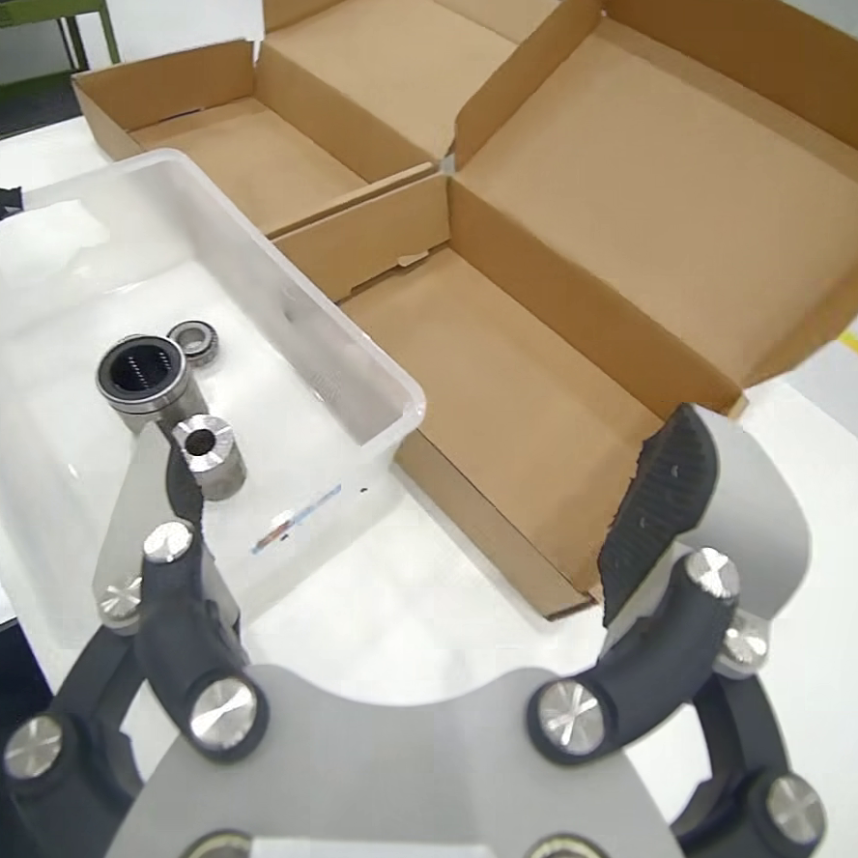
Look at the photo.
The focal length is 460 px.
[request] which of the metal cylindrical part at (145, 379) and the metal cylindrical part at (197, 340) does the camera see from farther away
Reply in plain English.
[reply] The metal cylindrical part at (197, 340) lies farther out.
